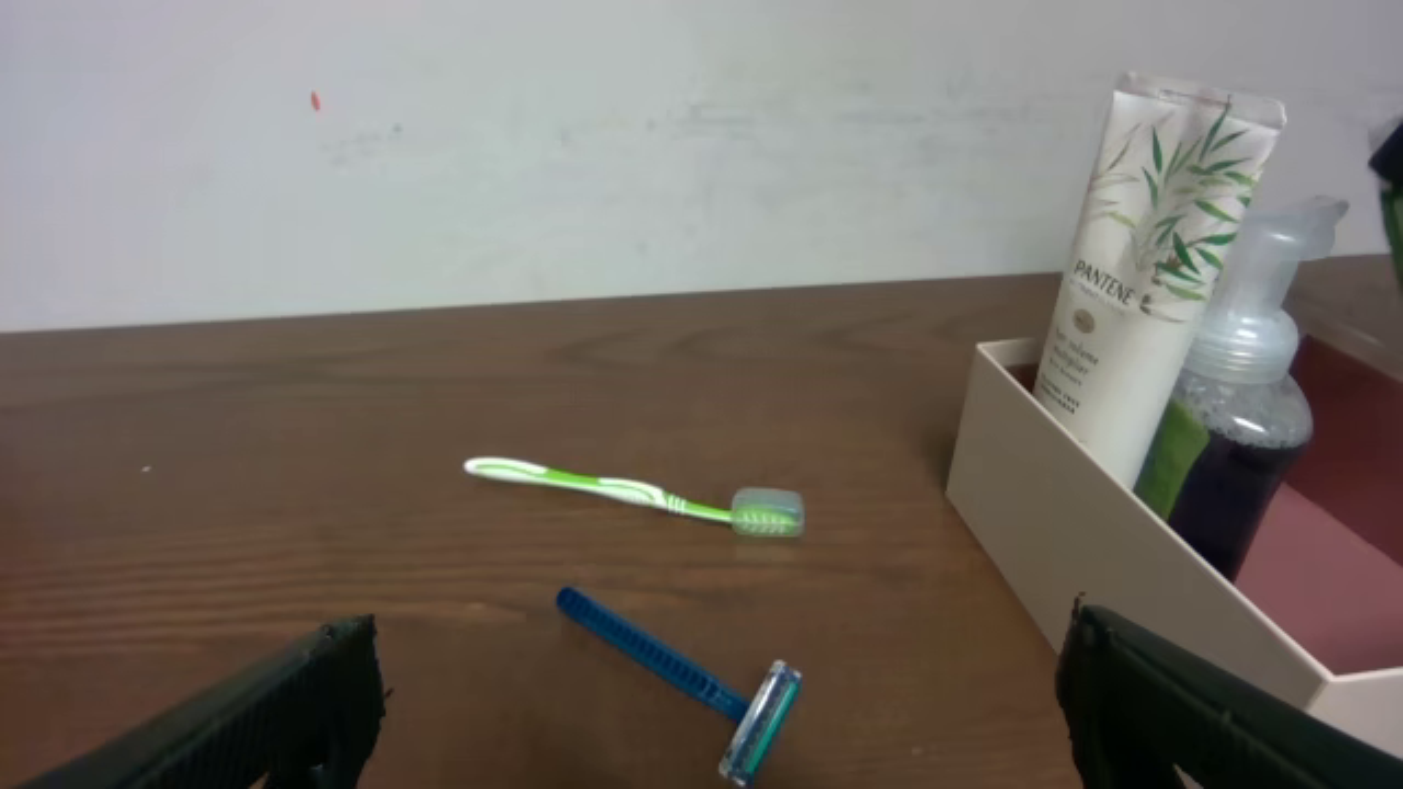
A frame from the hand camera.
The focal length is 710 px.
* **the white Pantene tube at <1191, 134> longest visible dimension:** 12.7 cm
